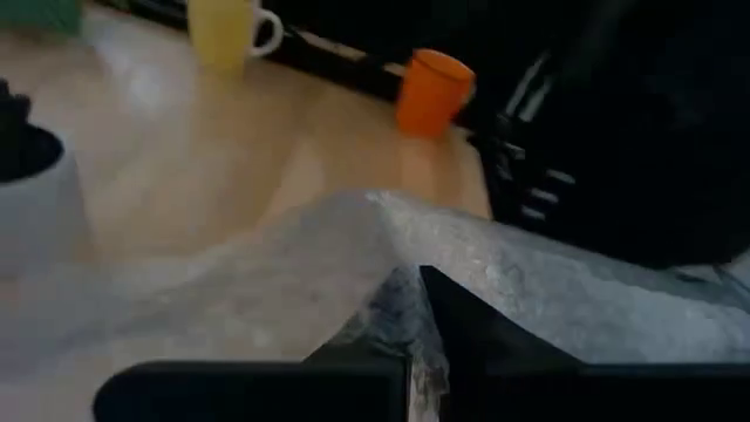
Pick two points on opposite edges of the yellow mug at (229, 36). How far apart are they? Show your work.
True span ≈ 12.5 cm
Edge pixels: (190, 36), (283, 36)
Apparent span = 283 - 190 = 93 px
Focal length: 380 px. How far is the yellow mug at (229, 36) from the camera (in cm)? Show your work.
Distance = focal length * true span / apparent span = 380 * 12.5 / 93 = 51.1 cm
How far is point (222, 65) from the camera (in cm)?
51.7
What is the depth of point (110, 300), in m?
0.256
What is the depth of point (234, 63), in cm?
52.3
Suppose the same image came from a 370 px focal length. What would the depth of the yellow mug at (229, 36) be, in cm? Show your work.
Distance = focal length * true span / apparent span = 370 * 12.5 / 93 = 49.7 cm
